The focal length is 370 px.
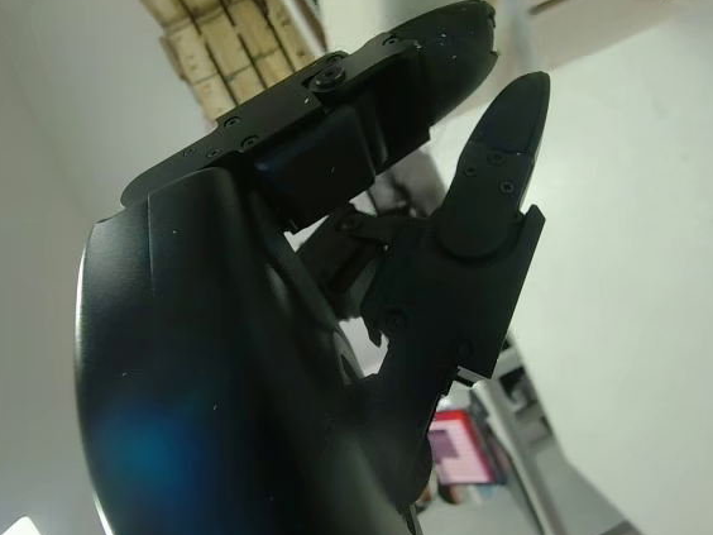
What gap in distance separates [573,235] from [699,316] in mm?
122

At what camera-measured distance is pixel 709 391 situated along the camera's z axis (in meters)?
0.289

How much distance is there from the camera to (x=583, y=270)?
37.2 cm

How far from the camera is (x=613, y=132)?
259 mm

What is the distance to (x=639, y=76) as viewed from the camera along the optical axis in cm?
22.4

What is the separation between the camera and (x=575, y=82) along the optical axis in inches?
10.63

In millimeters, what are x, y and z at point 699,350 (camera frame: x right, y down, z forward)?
(265, 64, 280)

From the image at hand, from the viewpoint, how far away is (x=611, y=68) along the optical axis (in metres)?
0.238

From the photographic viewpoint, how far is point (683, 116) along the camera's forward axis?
209 mm

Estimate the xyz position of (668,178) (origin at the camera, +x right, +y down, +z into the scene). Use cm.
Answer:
(20.2, -5.7, 23.7)

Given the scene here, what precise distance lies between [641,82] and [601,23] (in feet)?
0.360

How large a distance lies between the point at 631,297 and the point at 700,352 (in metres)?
0.064

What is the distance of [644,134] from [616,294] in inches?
6.34

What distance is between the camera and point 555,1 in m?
0.128

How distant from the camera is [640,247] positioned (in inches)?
11.31

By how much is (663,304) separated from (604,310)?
0.077 metres

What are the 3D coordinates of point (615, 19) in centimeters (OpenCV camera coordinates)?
(10.5, -10.1, 14.8)
